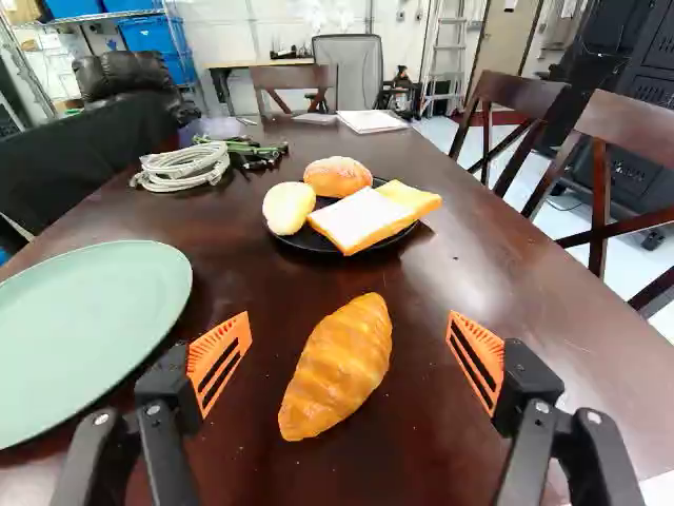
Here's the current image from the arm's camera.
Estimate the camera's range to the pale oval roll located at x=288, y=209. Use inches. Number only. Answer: 13.7
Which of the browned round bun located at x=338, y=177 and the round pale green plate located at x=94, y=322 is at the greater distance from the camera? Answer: browned round bun
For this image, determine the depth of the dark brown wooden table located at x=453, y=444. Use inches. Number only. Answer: 7.1
